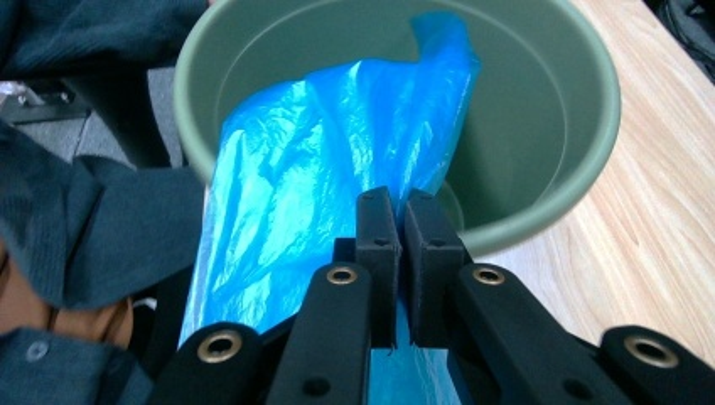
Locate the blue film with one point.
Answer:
[321, 144]

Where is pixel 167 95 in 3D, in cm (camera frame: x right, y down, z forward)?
(-69.7, -39.3, 134.4)

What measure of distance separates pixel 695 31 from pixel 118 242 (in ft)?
6.108

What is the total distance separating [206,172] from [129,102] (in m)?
0.414

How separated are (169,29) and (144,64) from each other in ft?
0.192

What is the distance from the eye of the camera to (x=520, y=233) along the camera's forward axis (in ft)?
0.448

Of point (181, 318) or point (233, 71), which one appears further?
point (181, 318)

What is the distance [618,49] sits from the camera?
473 mm

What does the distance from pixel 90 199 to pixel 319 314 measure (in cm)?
39.7

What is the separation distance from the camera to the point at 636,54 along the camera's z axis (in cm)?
46.8

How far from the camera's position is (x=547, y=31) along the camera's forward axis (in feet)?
0.677

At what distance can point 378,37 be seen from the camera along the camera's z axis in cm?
24.5

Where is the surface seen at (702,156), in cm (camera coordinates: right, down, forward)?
(36.9, -4.9, 39.0)

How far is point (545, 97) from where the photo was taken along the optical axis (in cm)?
21.7

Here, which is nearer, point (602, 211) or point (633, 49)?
point (602, 211)

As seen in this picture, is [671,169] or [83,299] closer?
[83,299]

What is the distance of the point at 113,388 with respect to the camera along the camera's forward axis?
0.304m

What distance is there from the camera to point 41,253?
0.301 m
